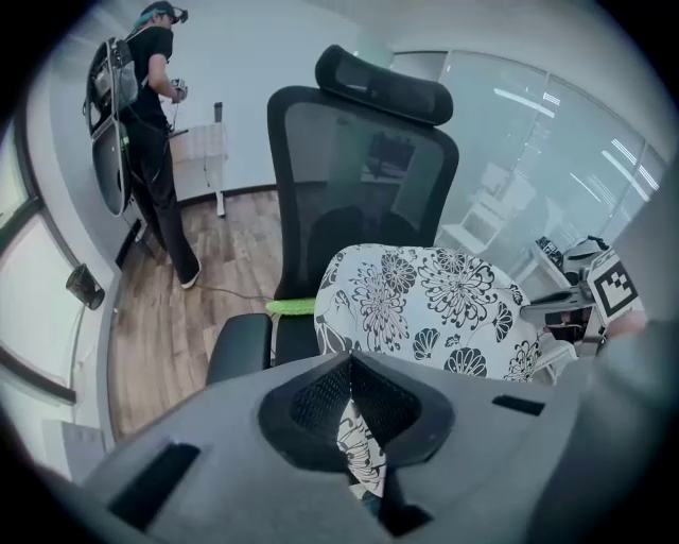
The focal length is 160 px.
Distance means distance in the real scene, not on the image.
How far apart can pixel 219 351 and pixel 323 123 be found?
448mm

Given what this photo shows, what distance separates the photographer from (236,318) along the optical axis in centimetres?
22.0

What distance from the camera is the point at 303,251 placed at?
0.37 meters

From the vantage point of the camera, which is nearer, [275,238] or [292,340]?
[292,340]

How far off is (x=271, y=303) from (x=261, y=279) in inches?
27.53

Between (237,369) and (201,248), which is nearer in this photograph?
(237,369)

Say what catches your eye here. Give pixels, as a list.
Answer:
- person (150, 129)
- cushion (430, 309)

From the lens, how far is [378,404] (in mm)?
77

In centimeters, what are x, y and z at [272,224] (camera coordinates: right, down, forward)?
(-69.5, -46.6, 143.1)

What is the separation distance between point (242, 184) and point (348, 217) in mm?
2042

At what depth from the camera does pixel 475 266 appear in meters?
0.24

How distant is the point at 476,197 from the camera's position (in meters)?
1.18

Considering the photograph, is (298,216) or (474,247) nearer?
(298,216)

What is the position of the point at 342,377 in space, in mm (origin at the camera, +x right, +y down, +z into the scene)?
(-2, 67, 93)

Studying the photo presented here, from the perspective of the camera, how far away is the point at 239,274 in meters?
0.99

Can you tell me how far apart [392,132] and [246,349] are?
51.6 centimetres

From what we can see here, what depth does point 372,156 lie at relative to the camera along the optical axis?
1.044 feet

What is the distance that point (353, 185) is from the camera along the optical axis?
0.34 metres
